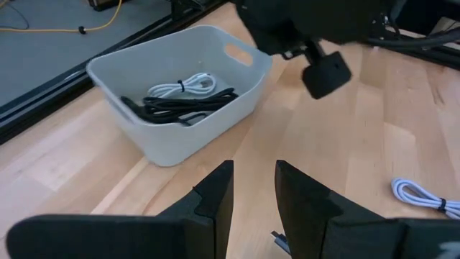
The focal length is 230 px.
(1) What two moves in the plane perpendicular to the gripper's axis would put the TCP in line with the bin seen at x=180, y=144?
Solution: Left 6.9 centimetres and down 4.7 centimetres.
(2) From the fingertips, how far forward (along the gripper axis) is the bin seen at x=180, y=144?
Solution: 14.6 centimetres.
